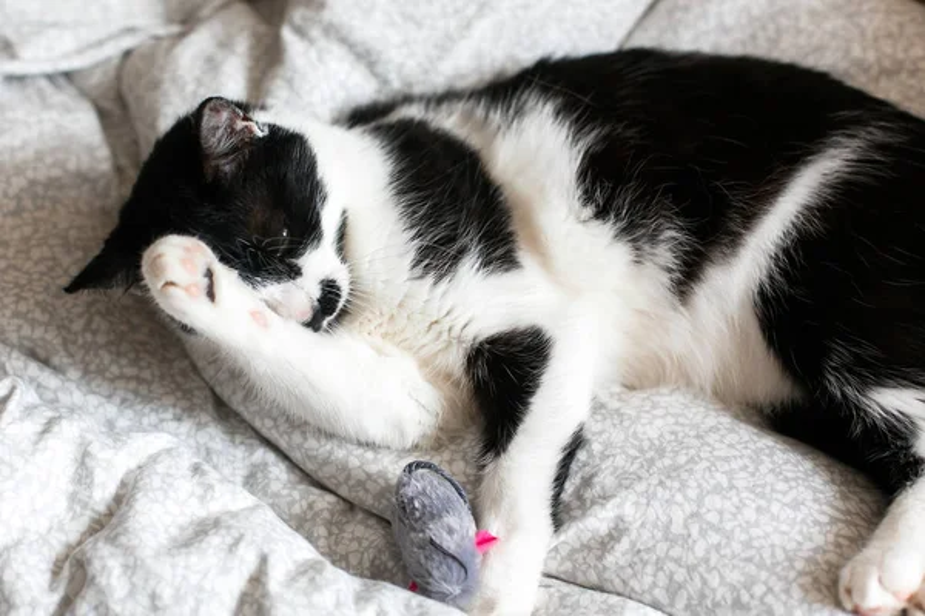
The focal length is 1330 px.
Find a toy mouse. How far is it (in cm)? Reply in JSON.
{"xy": [438, 535], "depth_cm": 51.7}
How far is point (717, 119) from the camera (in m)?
0.600
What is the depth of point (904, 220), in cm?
55.4
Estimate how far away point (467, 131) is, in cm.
64.4
